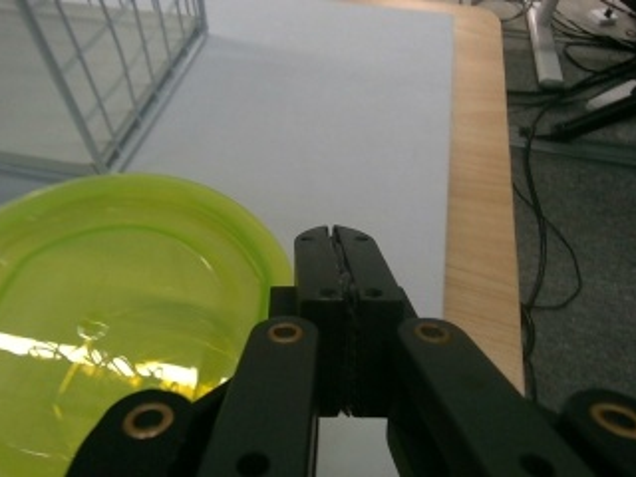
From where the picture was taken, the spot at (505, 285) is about 8.6 in away.
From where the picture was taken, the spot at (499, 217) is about 9.7 in away.
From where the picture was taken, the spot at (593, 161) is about 51.3 in away.
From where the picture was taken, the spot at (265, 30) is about 12.4 in away.
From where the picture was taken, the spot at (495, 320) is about 8.1 in away.
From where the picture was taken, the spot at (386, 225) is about 8.4 in away.
